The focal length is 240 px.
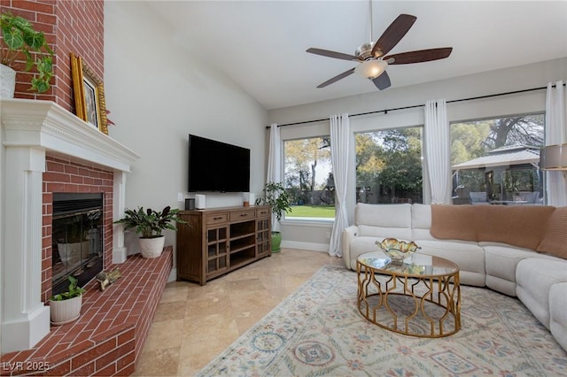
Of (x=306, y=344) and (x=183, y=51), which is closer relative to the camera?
(x=306, y=344)

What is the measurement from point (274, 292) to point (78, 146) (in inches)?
84.3

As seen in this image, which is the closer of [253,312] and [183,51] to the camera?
[253,312]

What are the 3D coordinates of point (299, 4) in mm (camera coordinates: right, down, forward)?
(163, -1831, 2379)

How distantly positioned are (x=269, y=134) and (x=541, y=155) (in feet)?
13.2

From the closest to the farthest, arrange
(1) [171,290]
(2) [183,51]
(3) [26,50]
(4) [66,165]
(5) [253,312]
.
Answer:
1. (3) [26,50]
2. (4) [66,165]
3. (5) [253,312]
4. (1) [171,290]
5. (2) [183,51]

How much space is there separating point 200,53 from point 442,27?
299 centimetres

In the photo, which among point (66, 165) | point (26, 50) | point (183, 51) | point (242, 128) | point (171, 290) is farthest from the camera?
point (242, 128)

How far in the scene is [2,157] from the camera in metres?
1.12

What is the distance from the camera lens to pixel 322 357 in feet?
5.12

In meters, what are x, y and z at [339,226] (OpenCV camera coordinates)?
(1.00, 0.68, 4.24)

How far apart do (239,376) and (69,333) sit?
93 centimetres

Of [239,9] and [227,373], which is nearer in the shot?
[227,373]

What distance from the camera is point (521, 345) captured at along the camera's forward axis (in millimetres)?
1669

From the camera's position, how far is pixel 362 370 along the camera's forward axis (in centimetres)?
144

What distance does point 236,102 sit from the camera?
13.6ft

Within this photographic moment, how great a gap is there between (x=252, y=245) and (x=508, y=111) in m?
4.18

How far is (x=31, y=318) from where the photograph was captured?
1.13 m

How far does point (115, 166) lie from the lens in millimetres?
2029

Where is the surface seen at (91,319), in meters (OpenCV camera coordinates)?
(-1.10, 0.75, 1.37)

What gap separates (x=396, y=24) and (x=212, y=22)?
6.67ft

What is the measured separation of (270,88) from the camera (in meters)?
4.21

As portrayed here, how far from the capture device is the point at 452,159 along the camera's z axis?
12.2ft
